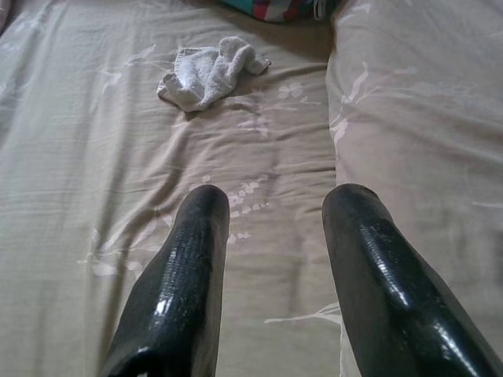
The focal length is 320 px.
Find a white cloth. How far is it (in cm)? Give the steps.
Position in the image: (203, 78)
Opposite edges: (162, 98), (248, 43)
Size in the image = √((248 - 162)² + (98 - 43)²) = 102 px
True size ≈ 17.9 cm
Distance from the camera = focal length × true size / size in the image = 320 × 17.9 / 102 = 56.2 cm
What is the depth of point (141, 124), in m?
0.524
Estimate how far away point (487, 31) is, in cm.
38.7
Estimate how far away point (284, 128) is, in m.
0.501
